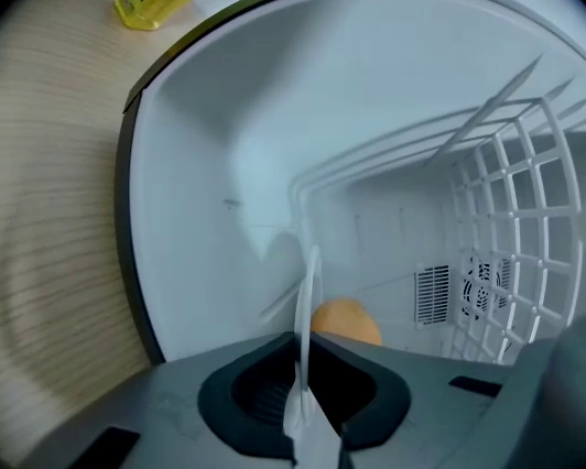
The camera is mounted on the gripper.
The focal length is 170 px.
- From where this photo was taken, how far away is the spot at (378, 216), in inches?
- 7.9 in
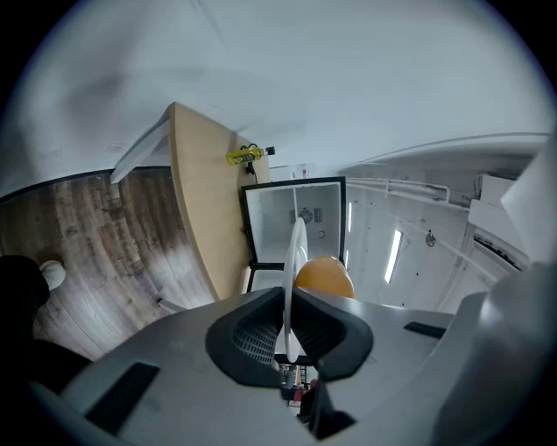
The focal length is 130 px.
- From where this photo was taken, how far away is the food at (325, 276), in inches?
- 4.5 in
